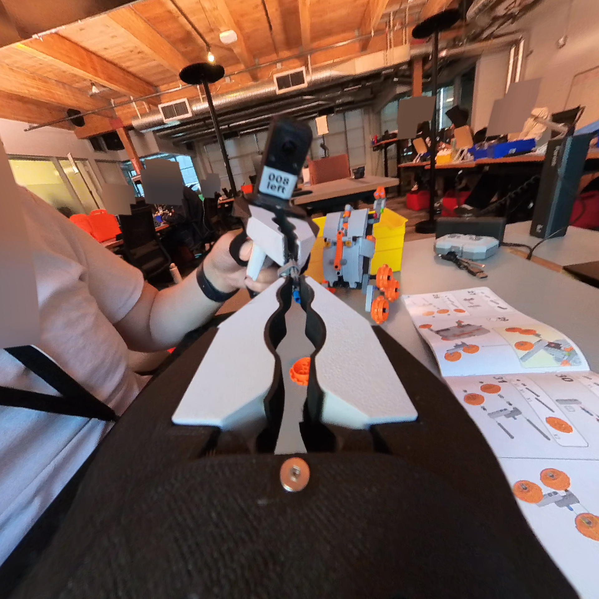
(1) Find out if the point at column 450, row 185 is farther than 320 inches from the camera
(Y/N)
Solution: N
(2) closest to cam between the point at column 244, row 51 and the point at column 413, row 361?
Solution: The point at column 413, row 361
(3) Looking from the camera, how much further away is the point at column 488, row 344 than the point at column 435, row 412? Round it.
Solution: 8 inches
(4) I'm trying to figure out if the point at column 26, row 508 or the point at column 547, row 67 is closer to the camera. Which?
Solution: The point at column 26, row 508
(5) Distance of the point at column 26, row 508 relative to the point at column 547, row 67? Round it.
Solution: 313 inches
